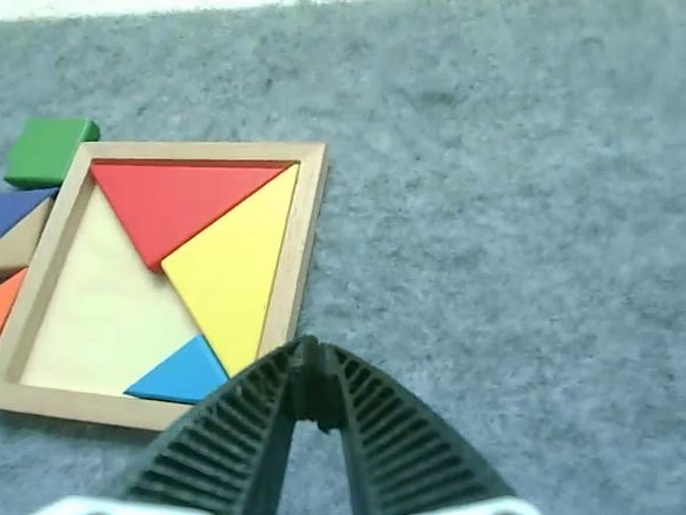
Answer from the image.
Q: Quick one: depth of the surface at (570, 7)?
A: about 22.8 cm
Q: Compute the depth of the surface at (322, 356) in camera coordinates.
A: about 12.0 cm
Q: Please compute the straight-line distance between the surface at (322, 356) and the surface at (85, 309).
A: about 13.7 cm
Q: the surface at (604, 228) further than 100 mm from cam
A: yes
